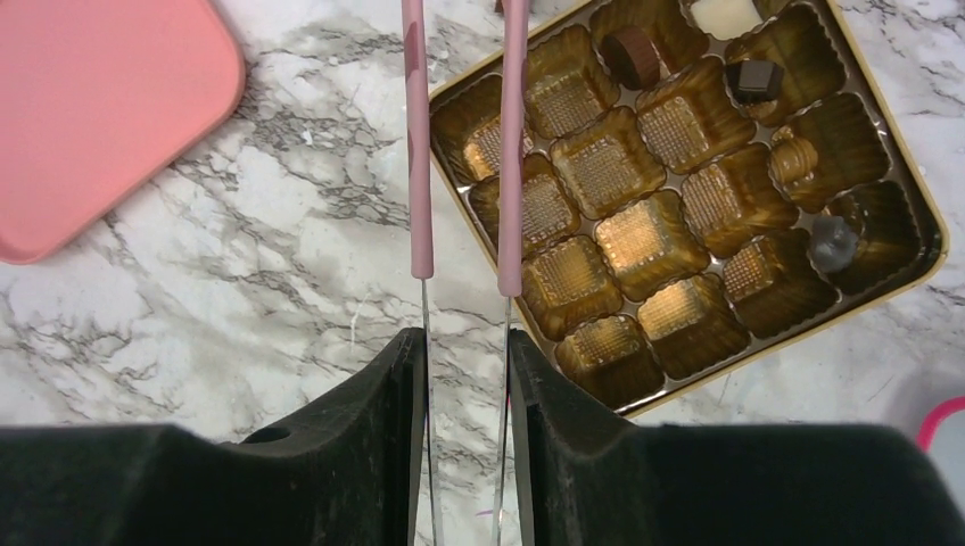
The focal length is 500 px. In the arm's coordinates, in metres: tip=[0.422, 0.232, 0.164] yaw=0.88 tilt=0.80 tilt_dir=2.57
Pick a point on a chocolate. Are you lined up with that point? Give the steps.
Chocolate: at (628, 51)
Spot straight below the gripper: (508, 287)
Error right in the image ≈ 0.060 m
Error up in the image ≈ 0.114 m
Image right, in the arm's axes = (cos(yaw), sin(yaw)) = (cos(0.88), sin(0.88)) = (0.637, 0.771)
Image up, in the arm's axes = (-sin(yaw), cos(yaw)) = (-0.771, 0.637)
Move = error right × image right + error up × image up = 0.060 × (0.637, 0.771) + 0.114 × (-0.771, 0.637) = (-0.050, 0.119) m
New position = tip + move = (0.422, 0.232) + (-0.050, 0.119) = (0.372, 0.351) m
Distance to move = √((-0.050)² + 0.119²) = 0.129 m
Lined up (within 0.02 m)? 0.129 ≥ 0.02, so no
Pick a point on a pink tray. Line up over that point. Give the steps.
Pink tray: at (122, 68)
Spot straight below the gripper: (508, 287)
Error right in the image ≈ -0.238 m
Error up in the image ≈ 0.138 m
Image right, in the arm's axes = (cos(yaw), sin(yaw)) = (cos(0.88), sin(0.88)) = (0.637, 0.771)
Image up, in the arm's axes = (-sin(yaw), cos(yaw)) = (-0.771, 0.637)
Move = error right × image right + error up × image up = -0.238 × (0.637, 0.771) + 0.138 × (-0.771, 0.637) = (-0.258, -0.096) m
New position = tip + move = (0.422, 0.232) + (-0.258, -0.096) = (0.164, 0.136) m
Distance to move = √((-0.258)² + (-0.096)²) = 0.275 m
Lined up already (within 0.02 m)? 0.275 ≥ 0.02, so no
